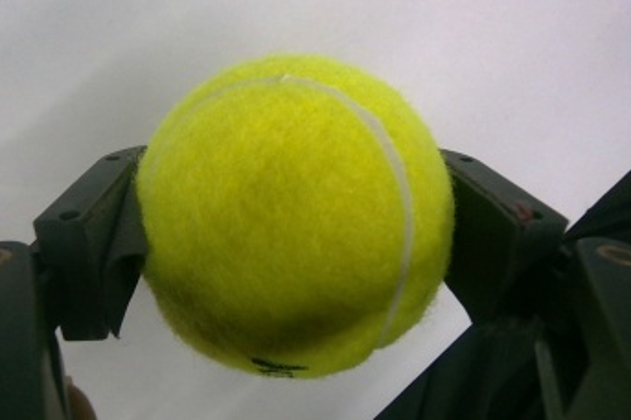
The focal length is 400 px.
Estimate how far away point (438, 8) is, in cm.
16.4
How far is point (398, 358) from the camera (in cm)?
19.0
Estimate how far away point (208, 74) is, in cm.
14.7
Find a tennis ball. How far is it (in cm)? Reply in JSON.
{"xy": [295, 198], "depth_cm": 5.7}
